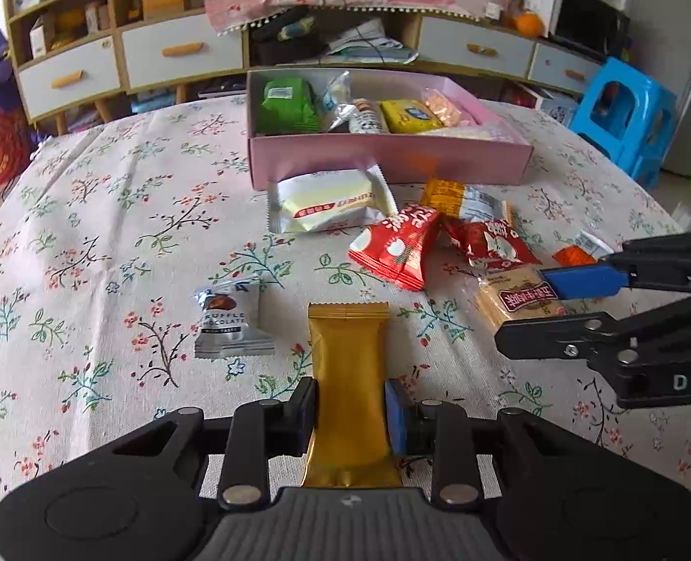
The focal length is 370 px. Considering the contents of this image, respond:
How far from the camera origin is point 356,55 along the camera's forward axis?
97.7cm

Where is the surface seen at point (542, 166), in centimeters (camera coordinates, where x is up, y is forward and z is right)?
(13.1, 36.0, 22.1)

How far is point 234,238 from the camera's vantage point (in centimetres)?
23.4

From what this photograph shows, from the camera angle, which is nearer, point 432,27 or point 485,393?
point 485,393

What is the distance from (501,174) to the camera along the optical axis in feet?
1.011

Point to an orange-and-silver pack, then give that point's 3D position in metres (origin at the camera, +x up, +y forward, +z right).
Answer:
(467, 200), at (0.060, 0.261, 0.090)

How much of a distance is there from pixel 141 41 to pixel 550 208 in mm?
1103

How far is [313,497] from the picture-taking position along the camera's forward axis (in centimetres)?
5.7

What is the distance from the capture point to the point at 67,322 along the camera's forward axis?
0.180 meters

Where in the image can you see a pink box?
[392, 156]

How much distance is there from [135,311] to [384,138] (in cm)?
20.8

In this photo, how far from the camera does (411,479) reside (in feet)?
0.454

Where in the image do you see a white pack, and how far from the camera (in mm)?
[328, 203], 246 mm

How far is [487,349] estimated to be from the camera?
189 millimetres

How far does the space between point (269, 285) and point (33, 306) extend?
0.172m

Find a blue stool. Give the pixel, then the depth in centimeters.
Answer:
(620, 109), 117.9 centimeters

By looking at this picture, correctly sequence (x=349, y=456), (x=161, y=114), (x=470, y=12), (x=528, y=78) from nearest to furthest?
(x=349, y=456) → (x=161, y=114) → (x=470, y=12) → (x=528, y=78)

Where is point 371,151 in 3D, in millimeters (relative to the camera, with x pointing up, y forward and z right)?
(98, 266, 20)

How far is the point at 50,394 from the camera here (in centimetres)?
14.8

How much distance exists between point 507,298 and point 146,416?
18.5 centimetres

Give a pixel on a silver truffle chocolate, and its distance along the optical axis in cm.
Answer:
(229, 322), 16.7 cm

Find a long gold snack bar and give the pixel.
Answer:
[348, 361]

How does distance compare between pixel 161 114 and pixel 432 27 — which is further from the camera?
pixel 432 27
